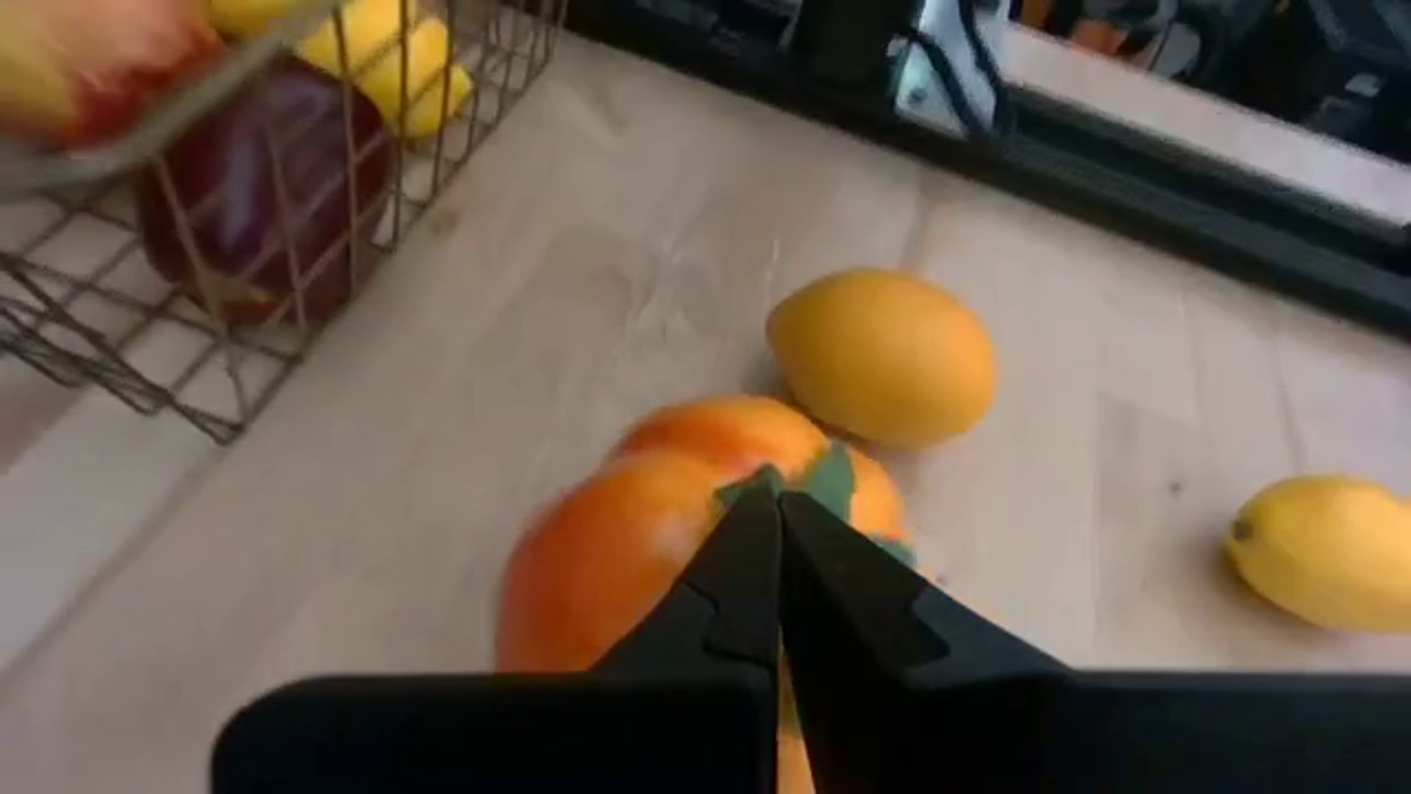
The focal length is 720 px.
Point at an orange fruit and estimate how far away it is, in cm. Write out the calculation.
Position in the image: (882, 353)
Opposite edges: (844, 273), (930, 444)
Size in the image = √((930 − 844)² + (444 − 273)²) = 191 px
True size ≈ 6.4 cm
Depth = focal length × true size ÷ size in the image = 720 × 6.4 ÷ 191 = 24.1 cm
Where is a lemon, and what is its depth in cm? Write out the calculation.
Position in the image: (1323, 552)
Opposite edges: (1317, 475), (1317, 625)
Size in the image = 625 − 475 = 150 px
True size ≈ 5.0 cm
Depth = focal length × true size ÷ size in the image = 720 × 5.0 ÷ 150 = 24.0 cm
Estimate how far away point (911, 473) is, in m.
0.26
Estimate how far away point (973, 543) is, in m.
0.25
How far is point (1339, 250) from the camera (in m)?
0.37
